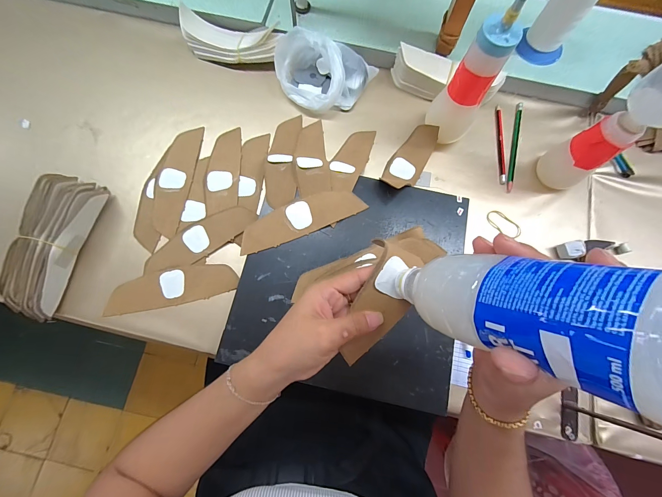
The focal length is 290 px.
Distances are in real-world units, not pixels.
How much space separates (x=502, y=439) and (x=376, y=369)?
0.540 feet

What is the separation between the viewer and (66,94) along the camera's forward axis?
483 mm

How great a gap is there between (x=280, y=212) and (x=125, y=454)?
316mm

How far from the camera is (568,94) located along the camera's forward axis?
0.491m

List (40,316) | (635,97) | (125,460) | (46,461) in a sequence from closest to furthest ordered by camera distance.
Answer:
(125,460), (635,97), (40,316), (46,461)

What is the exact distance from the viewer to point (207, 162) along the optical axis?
462 millimetres

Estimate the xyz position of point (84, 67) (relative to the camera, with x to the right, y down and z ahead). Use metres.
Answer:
(-0.434, -0.318, 0.506)

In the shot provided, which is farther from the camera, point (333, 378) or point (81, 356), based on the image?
point (81, 356)

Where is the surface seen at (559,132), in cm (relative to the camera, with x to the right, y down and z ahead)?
(38.7, -19.6, 48.5)

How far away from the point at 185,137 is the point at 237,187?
0.419 ft

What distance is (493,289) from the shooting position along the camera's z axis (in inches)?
6.28

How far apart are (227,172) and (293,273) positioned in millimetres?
197

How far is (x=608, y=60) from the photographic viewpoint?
48.8 cm

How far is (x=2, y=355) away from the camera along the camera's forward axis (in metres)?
1.081

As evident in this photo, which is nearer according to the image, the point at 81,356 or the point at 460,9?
the point at 460,9

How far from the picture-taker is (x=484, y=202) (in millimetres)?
455

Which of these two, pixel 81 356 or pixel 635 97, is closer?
pixel 635 97

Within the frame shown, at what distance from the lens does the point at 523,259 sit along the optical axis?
0.164m

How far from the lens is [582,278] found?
0.132m

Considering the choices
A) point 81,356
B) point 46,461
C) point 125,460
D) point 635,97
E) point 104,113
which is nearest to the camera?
point 125,460

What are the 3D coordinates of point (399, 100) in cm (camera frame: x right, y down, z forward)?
(11.8, -25.3, 49.3)

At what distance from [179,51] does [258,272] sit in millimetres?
437

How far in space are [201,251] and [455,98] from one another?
1.386 ft
